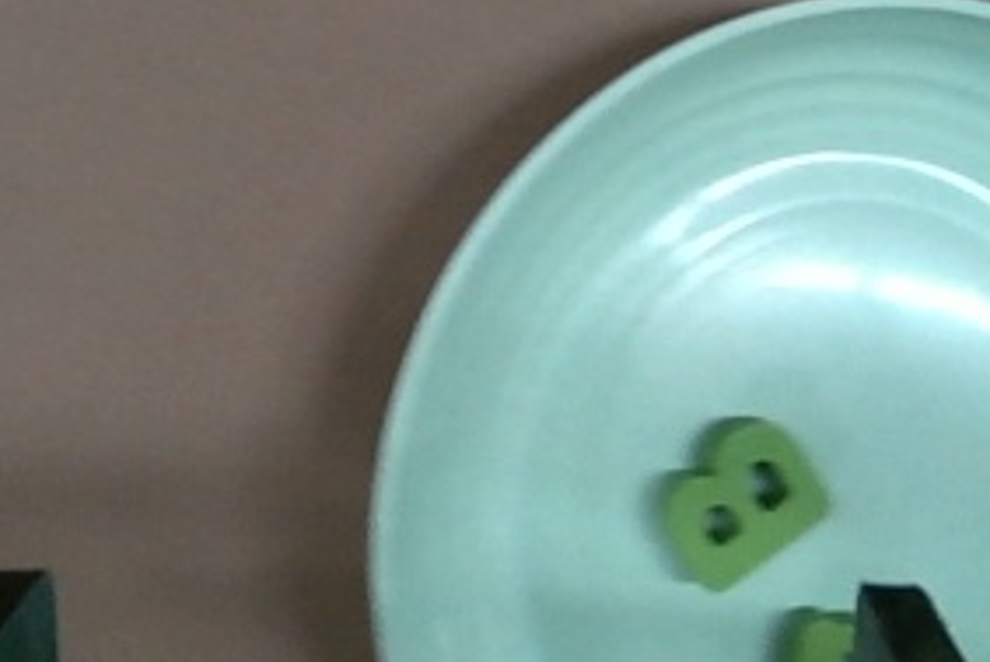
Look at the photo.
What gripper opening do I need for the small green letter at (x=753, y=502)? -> 3.0 cm
